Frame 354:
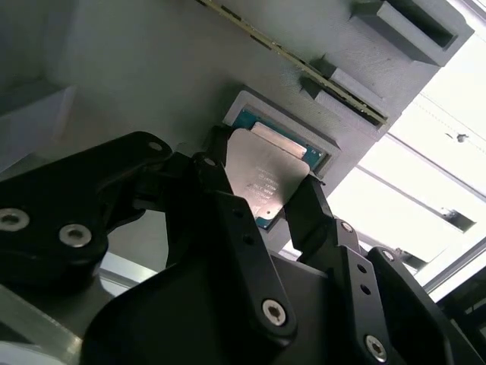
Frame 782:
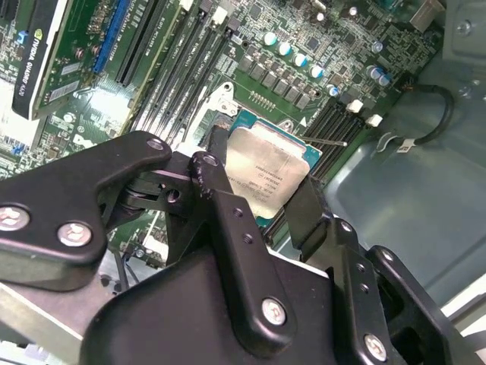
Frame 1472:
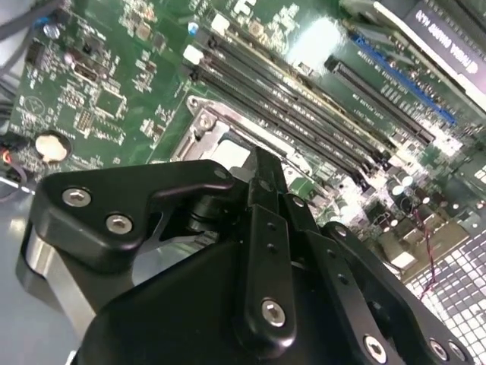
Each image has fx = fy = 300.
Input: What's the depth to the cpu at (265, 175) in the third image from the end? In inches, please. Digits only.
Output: 5.7
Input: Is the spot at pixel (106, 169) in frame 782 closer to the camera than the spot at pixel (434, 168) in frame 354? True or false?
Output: True
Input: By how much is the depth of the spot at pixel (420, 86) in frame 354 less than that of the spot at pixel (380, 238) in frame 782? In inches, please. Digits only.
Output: 2.2
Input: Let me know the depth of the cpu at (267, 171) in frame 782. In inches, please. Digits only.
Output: 5.7
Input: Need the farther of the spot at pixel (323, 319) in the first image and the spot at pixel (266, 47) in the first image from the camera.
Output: spot at pixel (266, 47) in the first image
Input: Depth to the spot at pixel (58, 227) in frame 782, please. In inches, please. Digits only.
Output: 2.3
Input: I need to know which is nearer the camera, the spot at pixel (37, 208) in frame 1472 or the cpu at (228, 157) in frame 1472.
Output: spot at pixel (37, 208) in frame 1472
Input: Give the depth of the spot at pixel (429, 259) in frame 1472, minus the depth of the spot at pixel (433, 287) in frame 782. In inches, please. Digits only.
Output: 3.3
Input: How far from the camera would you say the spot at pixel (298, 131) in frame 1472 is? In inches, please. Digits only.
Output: 8.1
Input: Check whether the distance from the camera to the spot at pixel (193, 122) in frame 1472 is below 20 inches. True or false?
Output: True
